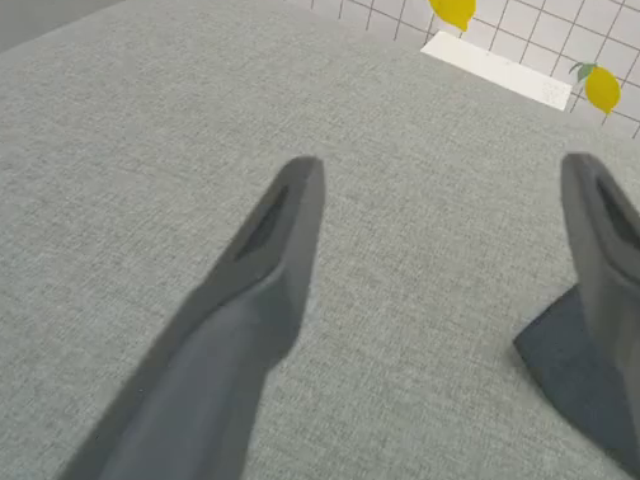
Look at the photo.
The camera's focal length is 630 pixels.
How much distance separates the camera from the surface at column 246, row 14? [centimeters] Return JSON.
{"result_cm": 41.1}
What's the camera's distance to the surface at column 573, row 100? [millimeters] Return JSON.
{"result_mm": 852}
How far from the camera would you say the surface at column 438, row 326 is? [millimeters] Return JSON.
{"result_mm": 235}
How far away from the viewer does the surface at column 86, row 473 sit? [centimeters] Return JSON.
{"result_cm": 6.5}
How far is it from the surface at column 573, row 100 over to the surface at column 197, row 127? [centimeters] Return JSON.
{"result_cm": 71.1}
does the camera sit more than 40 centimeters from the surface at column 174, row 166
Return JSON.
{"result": false}
